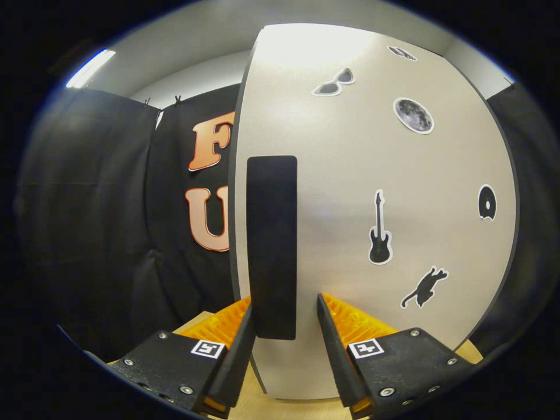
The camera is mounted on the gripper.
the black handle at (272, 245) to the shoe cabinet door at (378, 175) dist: 4.0 in
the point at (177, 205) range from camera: 34.9 in
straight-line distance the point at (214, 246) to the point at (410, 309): 31.8 in
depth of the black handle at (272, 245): 4.8 in
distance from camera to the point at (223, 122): 33.2 in
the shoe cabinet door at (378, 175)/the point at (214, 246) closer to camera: the shoe cabinet door at (378, 175)
